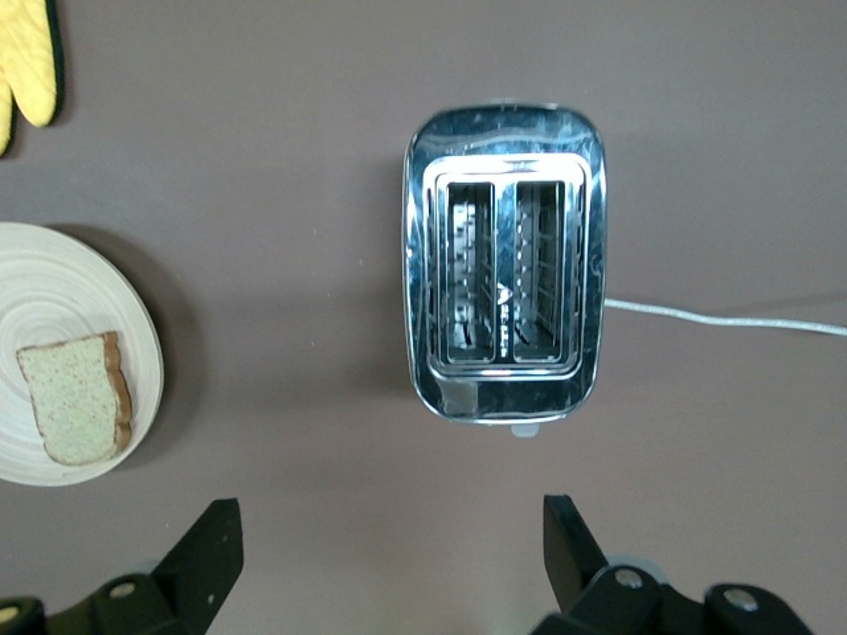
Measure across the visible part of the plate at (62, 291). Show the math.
Physical span ≈ 27.5 cm
Edges: (82, 244), (82, 482)
Span in the image = 482 - 244 = 238 px
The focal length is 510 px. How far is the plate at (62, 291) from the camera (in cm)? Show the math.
Depth = focal length * physical span / span in the image = 510 * 27.5 / 238 = 58.9 cm
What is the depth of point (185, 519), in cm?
64.2
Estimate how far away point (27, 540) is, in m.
0.654
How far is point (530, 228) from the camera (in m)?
0.440
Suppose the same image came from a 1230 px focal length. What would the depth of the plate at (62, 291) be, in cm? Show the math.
Depth = focal length * physical span / span in the image = 1230 * 27.5 / 238 = 142.1 cm
